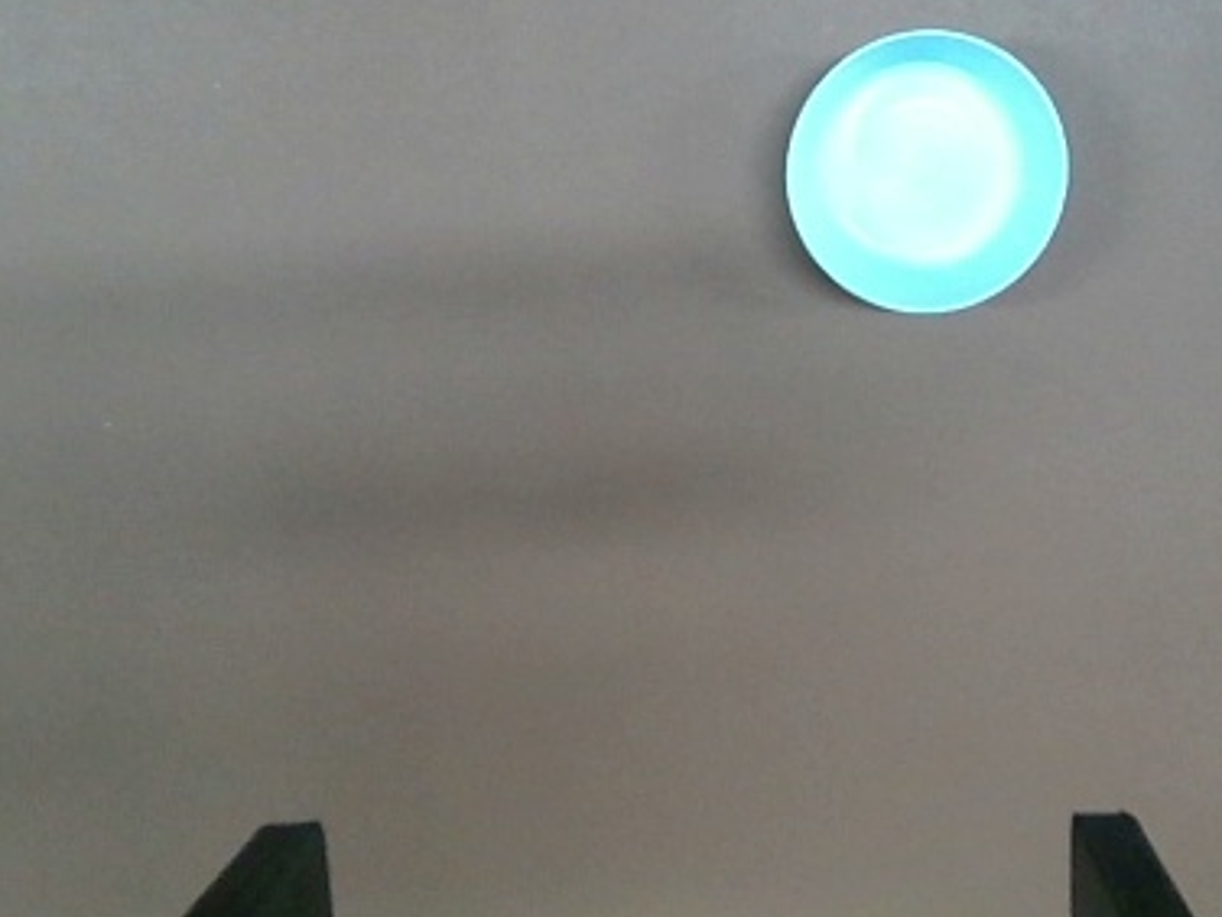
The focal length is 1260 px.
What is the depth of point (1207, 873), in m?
0.664
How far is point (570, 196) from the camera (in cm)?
59.3
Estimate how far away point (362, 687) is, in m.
0.663
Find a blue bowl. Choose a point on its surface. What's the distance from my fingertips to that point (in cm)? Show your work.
Where the fingertips would meet: pixel (702, 837), depth ≈ 16.4 cm
Blue bowl: pixel (924, 170), depth ≈ 57.6 cm
Ahead = object depth - fingertip depth = 57.6 - 16.4 = 41.2 cm
Right of the fingertips ≈ 7.5 cm
Down from the fingertips ≈ -15.5 cm
Distance = √(ahead² + right² + down²) = √(41.2² + 7.5² + (-15.5)²) = 44.7 cm
